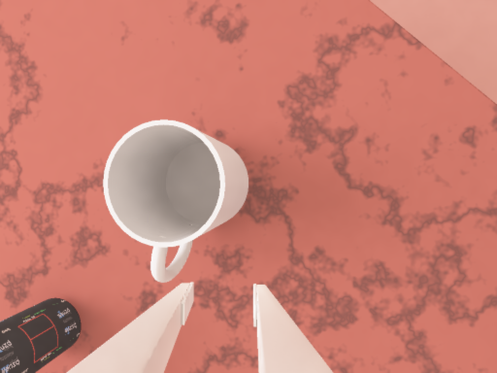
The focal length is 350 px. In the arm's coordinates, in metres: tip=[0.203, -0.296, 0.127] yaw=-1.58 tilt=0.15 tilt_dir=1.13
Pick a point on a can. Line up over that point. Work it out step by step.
Can: pixel (38, 335)
Going straight down, the gripper lands at: (262, 233)
Offset right in the picture ≈ -0.181 m
Offset up in the picture ≈ -0.085 m
Picture right, in the arm's axes = (cos(yaw), sin(yaw)) = (cos(-1.58), sin(-1.58)) = (-0.009, -1.000)
Picture up, in the arm's axes = (-sin(yaw), cos(yaw)) = (1.000, -0.009)
Move = offset right × picture right + offset up × picture up = -0.181 × (-0.009, -1.000) + (-0.085) × (1.000, -0.009) = (-0.083, 0.182) m
New position = tip + move = (0.203, -0.296) + (-0.083, 0.182) = (0.120, -0.114) m
Distance to move = √((-0.083)² + 0.182²) = 0.200 m
Lined up to begin with (within 0.02 m)? 0.200 ≥ 0.02, so no
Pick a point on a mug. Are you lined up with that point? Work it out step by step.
Mug: pixel (172, 188)
Going straight down, the gripper lands at: (262, 233)
Offset right in the picture ≈ -0.086 m
Offset up in the picture ≈ 0.039 m
Picture right, in the arm's axes = (cos(yaw), sin(yaw)) = (cos(-1.58), sin(-1.58)) = (-0.009, -1.000)
Picture up, in the arm's axes = (-sin(yaw), cos(yaw)) = (1.000, -0.009)
Move = offset right × picture right + offset up × picture up = -0.086 × (-0.009, -1.000) + 0.039 × (1.000, -0.009) = (0.040, 0.086) m
New position = tip + move = (0.203, -0.296) + (0.040, 0.086) = (0.243, -0.210) m
Distance to move = √(0.040² + 0.086²) = 0.095 m
Lined up (within 0.02 m)? 0.095 ≥ 0.02, so no
